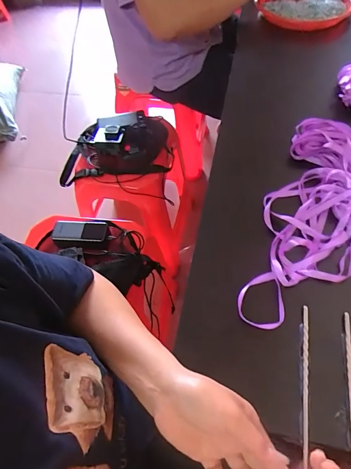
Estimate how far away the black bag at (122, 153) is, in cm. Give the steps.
Edge pixels: (62, 170), (172, 154)
Real size ≈ 34.4 cm
Apparent size = √((172 - 62)² + (170 - 154)²) = 111 px
Focal length ≈ 330 px
Distance = focal length × real size / apparent size = 330 × 34.4 / 111 = 102.3 cm
